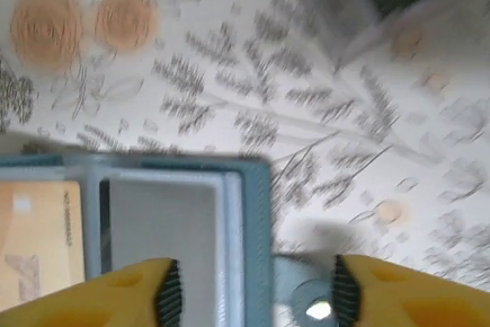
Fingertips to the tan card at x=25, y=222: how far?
14.6 cm.

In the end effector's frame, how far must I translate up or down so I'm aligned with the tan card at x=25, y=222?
5.7 cm down.

